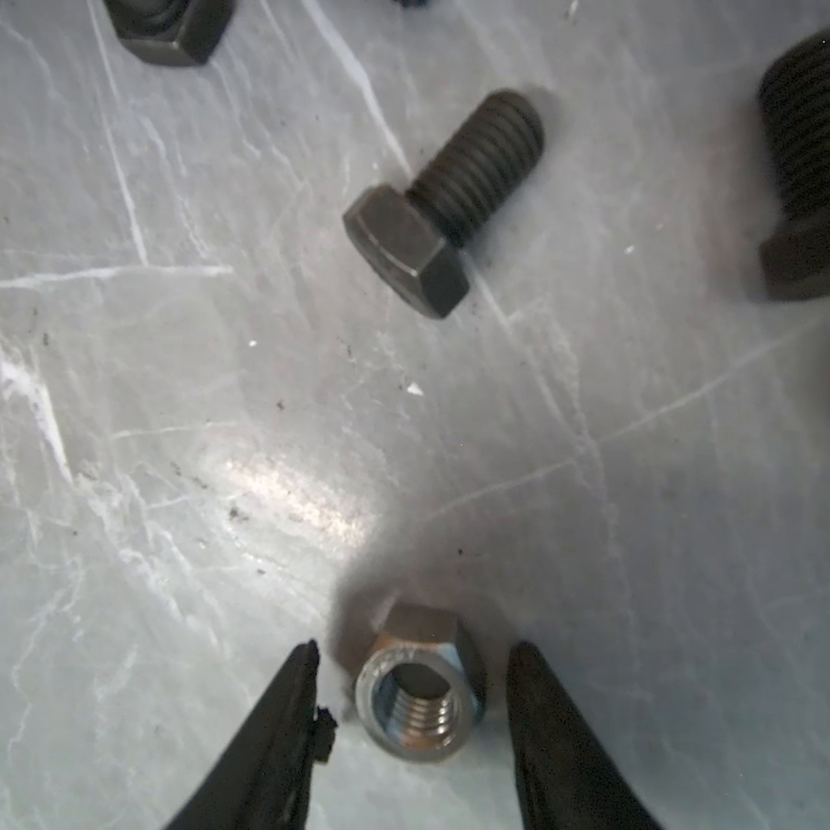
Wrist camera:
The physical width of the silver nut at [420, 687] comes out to 2.3 cm.
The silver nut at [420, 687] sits 9.7 cm from the camera.
